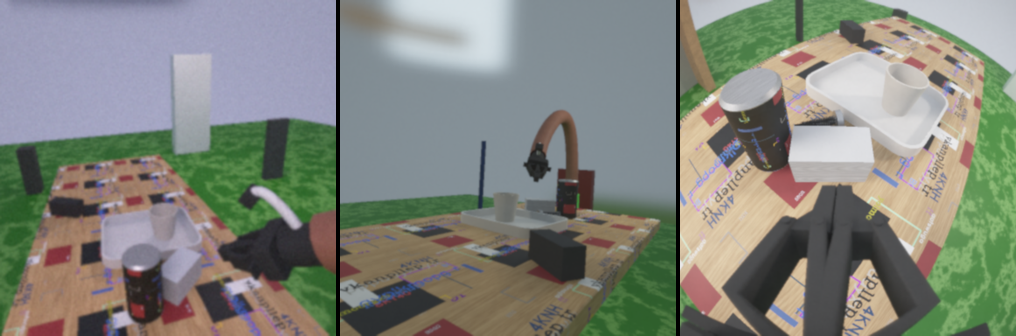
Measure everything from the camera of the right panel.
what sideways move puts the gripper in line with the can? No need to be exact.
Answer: left 7 cm
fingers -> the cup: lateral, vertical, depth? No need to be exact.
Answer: right 8 cm, up 5 cm and forward 19 cm
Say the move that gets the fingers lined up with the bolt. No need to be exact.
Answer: left 3 cm and up 0 cm
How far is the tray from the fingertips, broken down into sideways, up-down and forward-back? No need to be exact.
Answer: right 3 cm, up 3 cm and forward 26 cm
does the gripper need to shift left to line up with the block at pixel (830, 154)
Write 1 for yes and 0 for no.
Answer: 1
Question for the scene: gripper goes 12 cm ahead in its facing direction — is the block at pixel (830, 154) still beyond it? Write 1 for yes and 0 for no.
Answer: 0
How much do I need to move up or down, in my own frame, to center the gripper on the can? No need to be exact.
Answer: up 4 cm
